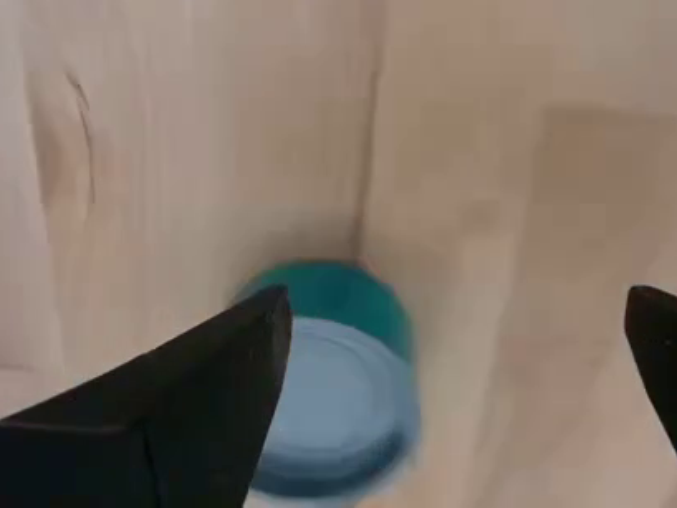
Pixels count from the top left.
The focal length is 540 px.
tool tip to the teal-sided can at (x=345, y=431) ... 7 centimetres
